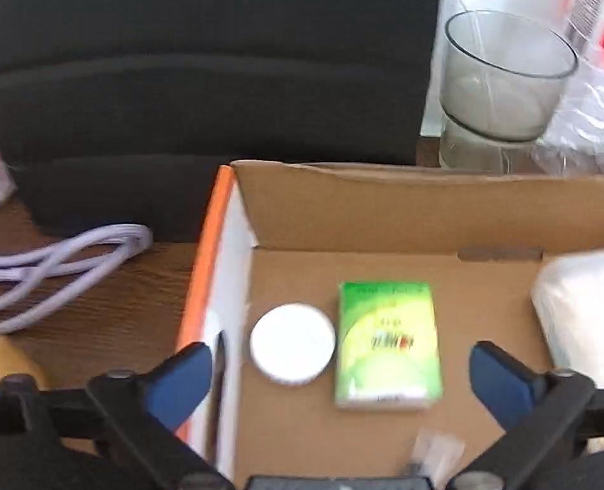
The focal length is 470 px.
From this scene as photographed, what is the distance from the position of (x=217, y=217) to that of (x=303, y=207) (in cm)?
5.9

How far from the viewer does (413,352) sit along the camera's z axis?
0.749 ft

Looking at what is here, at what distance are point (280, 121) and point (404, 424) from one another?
16.6 cm

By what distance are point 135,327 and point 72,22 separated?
173 mm

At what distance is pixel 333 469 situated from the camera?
21.4 centimetres

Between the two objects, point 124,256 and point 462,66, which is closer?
point 462,66

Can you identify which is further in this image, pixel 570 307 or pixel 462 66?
pixel 462 66

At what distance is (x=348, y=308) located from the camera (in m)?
0.245

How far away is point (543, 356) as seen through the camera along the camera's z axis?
0.794 feet

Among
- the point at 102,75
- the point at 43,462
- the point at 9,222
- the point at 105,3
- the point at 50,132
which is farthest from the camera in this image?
the point at 9,222

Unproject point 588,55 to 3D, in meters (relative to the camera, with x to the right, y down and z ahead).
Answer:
(0.179, -0.120, 0.241)

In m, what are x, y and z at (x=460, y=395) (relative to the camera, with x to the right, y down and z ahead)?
(0.083, 0.081, 0.233)

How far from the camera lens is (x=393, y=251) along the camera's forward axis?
28.7cm

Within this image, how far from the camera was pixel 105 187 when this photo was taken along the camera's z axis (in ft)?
0.907

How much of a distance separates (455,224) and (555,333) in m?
0.086

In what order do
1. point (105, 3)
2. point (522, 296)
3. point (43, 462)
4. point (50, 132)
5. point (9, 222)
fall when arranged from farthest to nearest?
point (9, 222) → point (522, 296) → point (50, 132) → point (105, 3) → point (43, 462)

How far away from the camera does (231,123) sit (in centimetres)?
23.5

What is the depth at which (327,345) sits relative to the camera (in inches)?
9.34

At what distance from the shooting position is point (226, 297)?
22.4cm

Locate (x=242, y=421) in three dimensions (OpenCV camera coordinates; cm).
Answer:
(-3.2, 9.1, 23.1)

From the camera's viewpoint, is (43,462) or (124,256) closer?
(43,462)

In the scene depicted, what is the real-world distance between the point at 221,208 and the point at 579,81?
239 mm

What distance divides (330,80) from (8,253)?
26.6 cm
